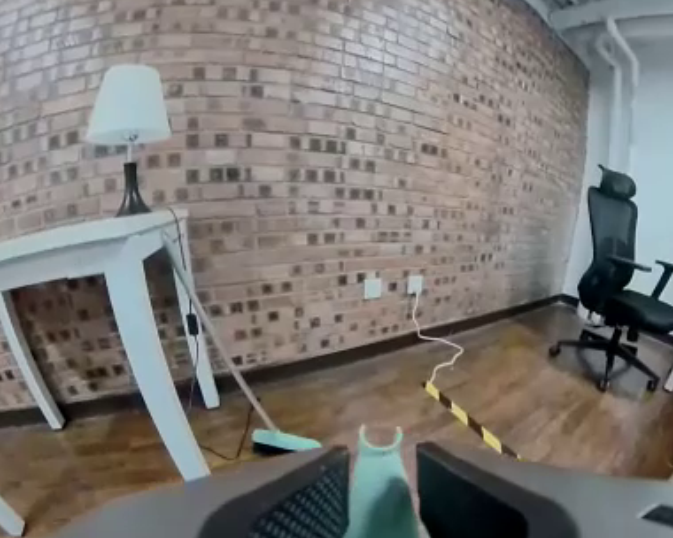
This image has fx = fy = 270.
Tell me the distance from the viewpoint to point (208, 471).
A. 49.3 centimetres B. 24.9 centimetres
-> A
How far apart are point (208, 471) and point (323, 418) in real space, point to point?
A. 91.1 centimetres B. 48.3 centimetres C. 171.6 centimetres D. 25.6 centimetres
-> B
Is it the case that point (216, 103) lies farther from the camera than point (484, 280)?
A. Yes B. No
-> B
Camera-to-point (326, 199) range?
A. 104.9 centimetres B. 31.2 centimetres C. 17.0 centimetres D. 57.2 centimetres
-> A
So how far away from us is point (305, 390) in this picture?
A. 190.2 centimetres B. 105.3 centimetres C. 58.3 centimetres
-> B
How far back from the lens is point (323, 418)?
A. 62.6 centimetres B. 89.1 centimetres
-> B
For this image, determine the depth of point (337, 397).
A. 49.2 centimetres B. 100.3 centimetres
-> B
